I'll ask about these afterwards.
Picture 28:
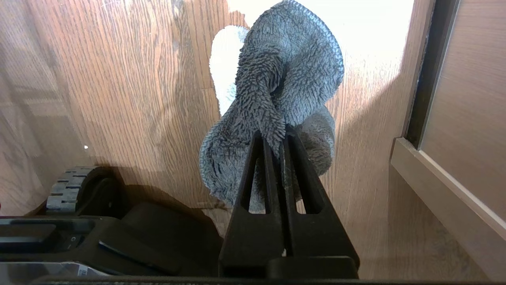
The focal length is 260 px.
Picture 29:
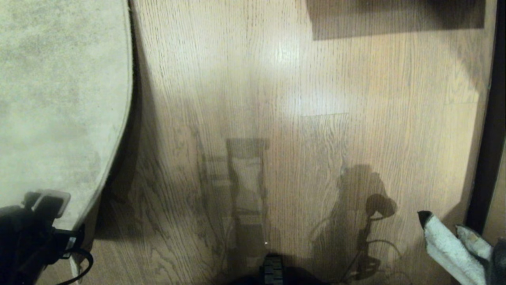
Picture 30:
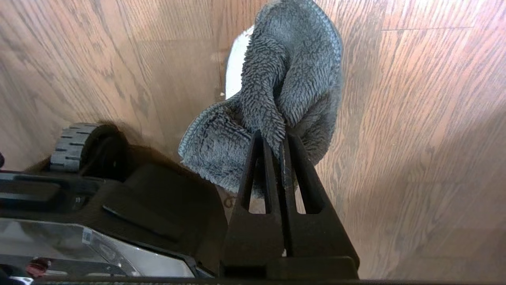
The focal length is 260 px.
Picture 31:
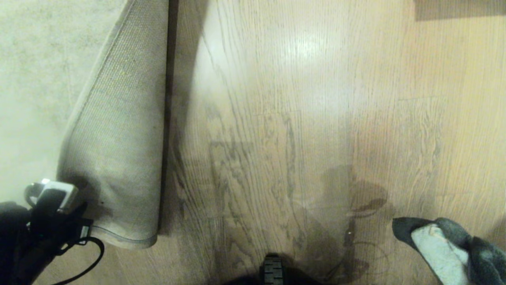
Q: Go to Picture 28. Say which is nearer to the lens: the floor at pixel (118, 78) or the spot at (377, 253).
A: the floor at pixel (118, 78)
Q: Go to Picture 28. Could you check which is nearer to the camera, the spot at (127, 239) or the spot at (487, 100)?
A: the spot at (487, 100)
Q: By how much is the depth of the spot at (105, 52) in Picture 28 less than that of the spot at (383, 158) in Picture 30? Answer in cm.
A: 8.2 centimetres
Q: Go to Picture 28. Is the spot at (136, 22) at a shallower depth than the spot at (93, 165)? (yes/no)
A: yes
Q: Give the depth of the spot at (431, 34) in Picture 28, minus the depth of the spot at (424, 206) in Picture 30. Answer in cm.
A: -18.3 centimetres
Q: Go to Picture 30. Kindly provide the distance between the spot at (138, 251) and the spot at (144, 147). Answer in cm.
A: 25.2 centimetres
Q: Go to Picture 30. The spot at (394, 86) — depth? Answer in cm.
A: 40.8 centimetres
